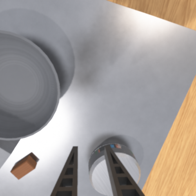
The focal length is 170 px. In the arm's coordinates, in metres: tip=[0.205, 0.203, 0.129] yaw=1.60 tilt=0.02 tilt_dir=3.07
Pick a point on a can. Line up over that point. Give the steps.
Can: at (101, 169)
Spot straight below the gripper: (85, 106)
Error right in the picture ~ 0.022 m
Error up in the picture ~ -0.094 m
Picture right, in the arm's axes = (cos(yaw), sin(yaw)) = (cos(1.60), sin(1.60)) = (-0.029, 1.000)
Picture up, in the arm's axes = (-sin(yaw), cos(yaw)) = (-1.000, -0.029)
Move = error right * picture right + error up * picture up = 0.022 * (-0.029, 1.000) + (-0.094) * (-1.000, -0.029) = (0.093, 0.025) m
Goal = tip + move = (0.205, 0.203) + (0.093, 0.025) = (0.298, 0.228) m
Distance to move = sqrt(0.093**2 + 0.025**2) = 0.096 m
Lined up already (within 0.02 m)? 0.096 >= 0.02, so no
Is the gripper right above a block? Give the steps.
Block: at (23, 167)
Spot straight below the gripper: (85, 106)
Error right in the picture ~ -0.104 m
Error up in the picture ~ -0.102 m
Picture right, in the arm's axes = (cos(yaw), sin(yaw)) = (cos(1.60), sin(1.60)) = (-0.029, 1.000)
Picture up, in the arm's axes = (-sin(yaw), cos(yaw)) = (-1.000, -0.029)
Move = error right * picture right + error up * picture up = -0.104 * (-0.029, 1.000) + (-0.102) * (-1.000, -0.029) = (0.105, -0.101) m
Goal = tip + move = (0.205, 0.203) + (0.105, -0.101) = (0.310, 0.102) m
Distance to move = sqrt(0.105**2 + (-0.101)**2) = 0.146 m
Lined up (within 0.02 m)? 0.146 >= 0.02, so no
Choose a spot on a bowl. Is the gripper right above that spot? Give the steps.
Bowl: at (1, 85)
Spot straight below the gripper: (85, 106)
Error right in the picture ~ -0.128 m
Error up in the picture ~ 0.036 m
Picture right, in the arm's axes = (cos(yaw), sin(yaw)) = (cos(1.60), sin(1.60)) = (-0.029, 1.000)
Picture up, in the arm's axes = (-sin(yaw), cos(yaw)) = (-1.000, -0.029)
Move = error right * picture right + error up * picture up = -0.128 * (-0.029, 1.000) + 0.036 * (-1.000, -0.029) = (-0.032, -0.129) m
Goal = tip + move = (0.205, 0.203) + (-0.032, -0.129) = (0.173, 0.074) m
Distance to move = sqrt((-0.032)**2 + (-0.129)**2) = 0.133 m
Lined up (within 0.02 m)? 0.133 >= 0.02, so no
